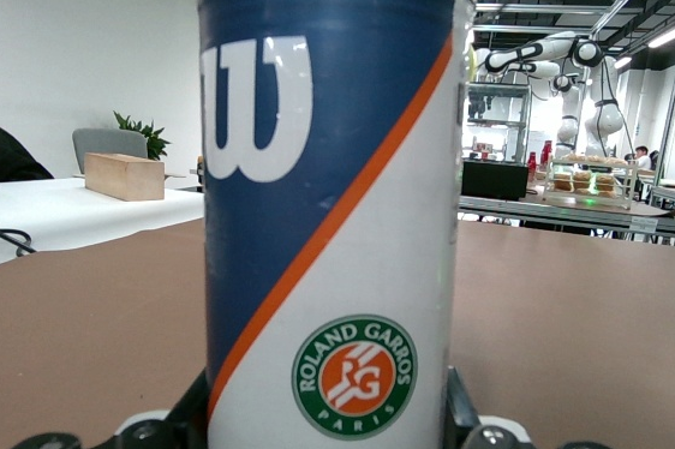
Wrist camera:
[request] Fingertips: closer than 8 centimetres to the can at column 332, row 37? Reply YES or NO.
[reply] NO.
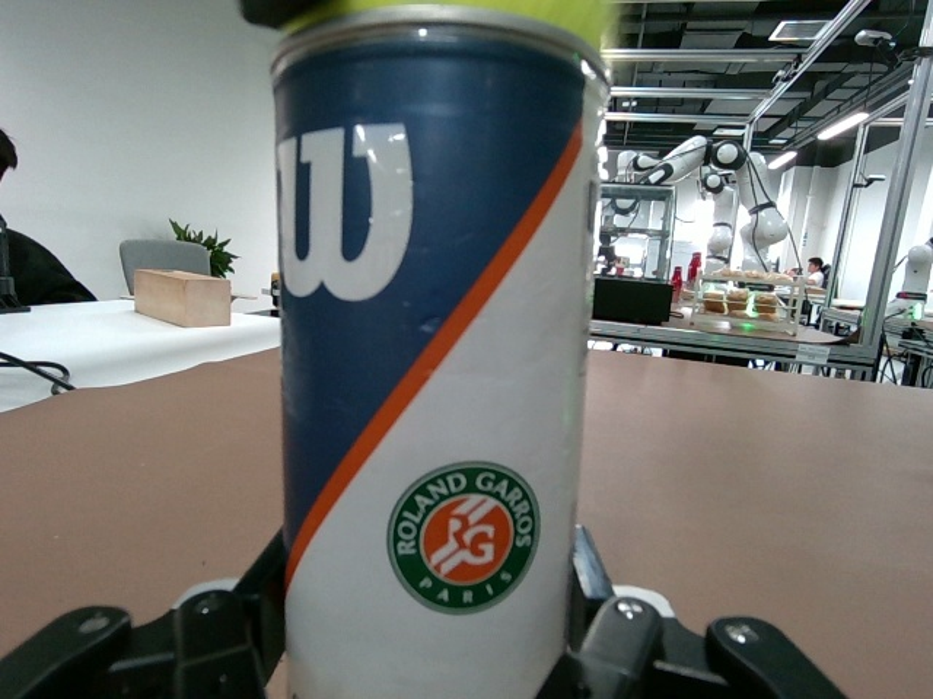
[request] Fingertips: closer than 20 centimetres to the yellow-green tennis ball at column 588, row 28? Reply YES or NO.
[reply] YES.
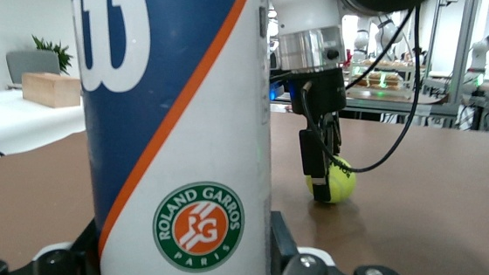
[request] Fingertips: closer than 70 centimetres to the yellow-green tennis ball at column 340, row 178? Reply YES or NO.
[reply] YES.
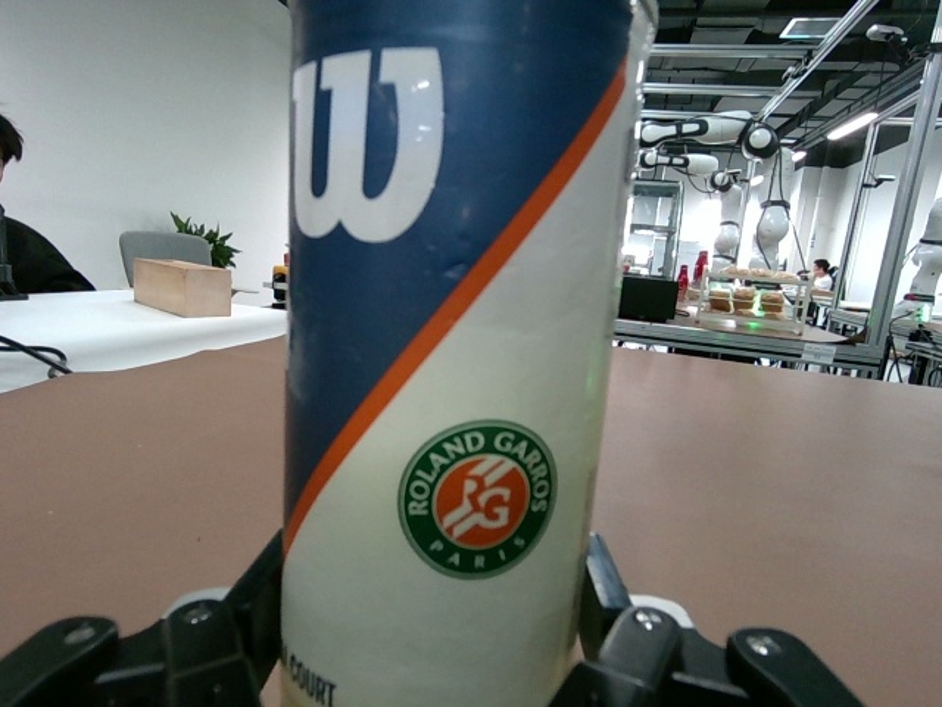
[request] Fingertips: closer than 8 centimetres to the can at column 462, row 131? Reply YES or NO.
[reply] NO.
